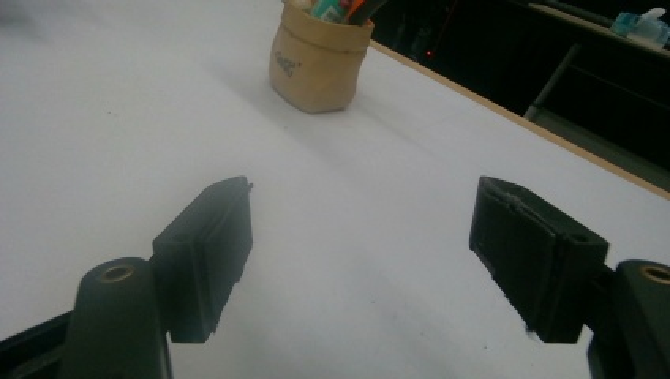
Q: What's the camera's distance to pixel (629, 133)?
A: Its depth is about 136.1 cm.
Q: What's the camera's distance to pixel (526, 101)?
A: Its depth is about 151.6 cm.
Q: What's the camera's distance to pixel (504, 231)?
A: Its depth is about 8.3 cm.
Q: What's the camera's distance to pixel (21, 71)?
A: Its depth is about 24.4 cm.
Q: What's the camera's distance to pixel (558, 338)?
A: Its depth is about 7.2 cm.
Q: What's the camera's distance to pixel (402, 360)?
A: Its depth is about 14.8 cm.
